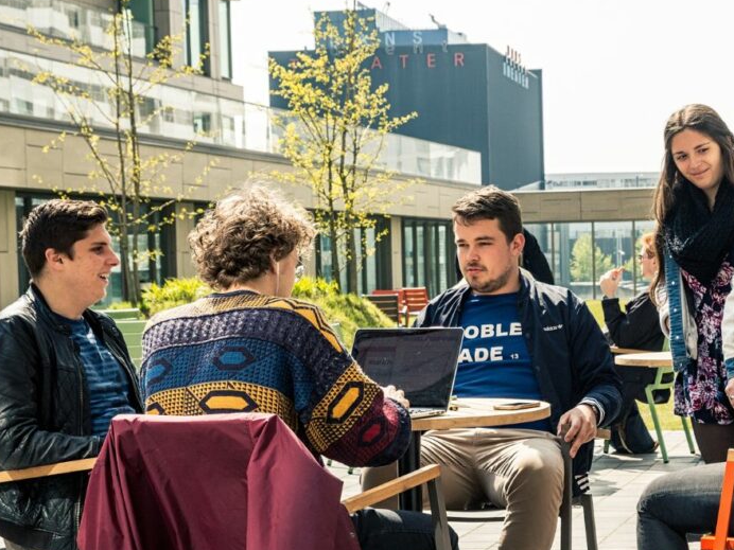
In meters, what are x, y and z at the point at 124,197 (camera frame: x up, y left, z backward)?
(1.29, 4.03, -21.20)

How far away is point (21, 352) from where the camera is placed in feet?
13.9

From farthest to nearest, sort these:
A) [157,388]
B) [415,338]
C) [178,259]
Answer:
1. [178,259]
2. [415,338]
3. [157,388]

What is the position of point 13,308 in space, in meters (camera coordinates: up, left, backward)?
(-0.12, 1.20, -4.34)

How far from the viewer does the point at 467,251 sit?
4.72 m

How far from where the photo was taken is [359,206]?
2985cm

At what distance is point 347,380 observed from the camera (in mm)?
3157

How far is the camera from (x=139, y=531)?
9.45 feet

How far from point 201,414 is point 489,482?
1534mm

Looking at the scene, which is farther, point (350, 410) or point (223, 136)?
point (223, 136)

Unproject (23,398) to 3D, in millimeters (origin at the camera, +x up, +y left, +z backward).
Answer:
(-409, 1128, -4210)

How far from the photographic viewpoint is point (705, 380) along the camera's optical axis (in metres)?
4.64

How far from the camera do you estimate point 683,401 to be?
4.75 meters

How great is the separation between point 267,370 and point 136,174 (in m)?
19.3

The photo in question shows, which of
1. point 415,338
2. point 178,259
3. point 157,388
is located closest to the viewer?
point 157,388

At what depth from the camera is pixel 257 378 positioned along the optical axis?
10.1 feet

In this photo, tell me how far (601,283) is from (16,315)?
5.50 m

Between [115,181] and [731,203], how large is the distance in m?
19.1

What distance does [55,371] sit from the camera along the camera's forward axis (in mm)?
4360

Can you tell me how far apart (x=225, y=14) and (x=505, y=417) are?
34.7 meters

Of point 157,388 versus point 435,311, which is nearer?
point 157,388

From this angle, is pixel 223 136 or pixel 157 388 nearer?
pixel 157 388

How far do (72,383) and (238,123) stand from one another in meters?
24.0
